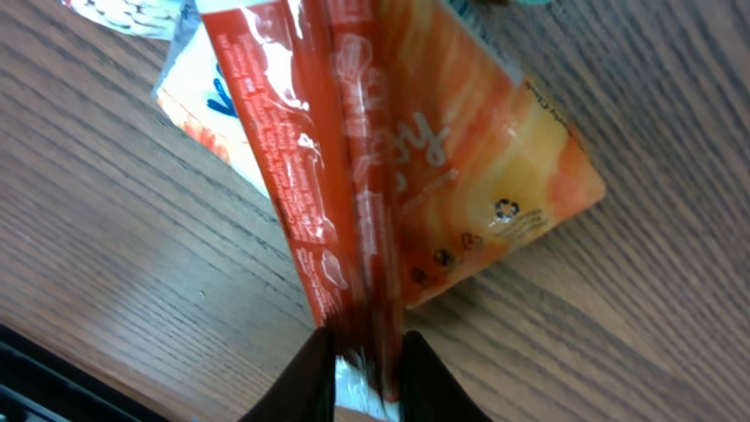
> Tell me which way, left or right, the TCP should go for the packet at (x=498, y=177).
Right
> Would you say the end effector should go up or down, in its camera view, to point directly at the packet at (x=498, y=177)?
Up
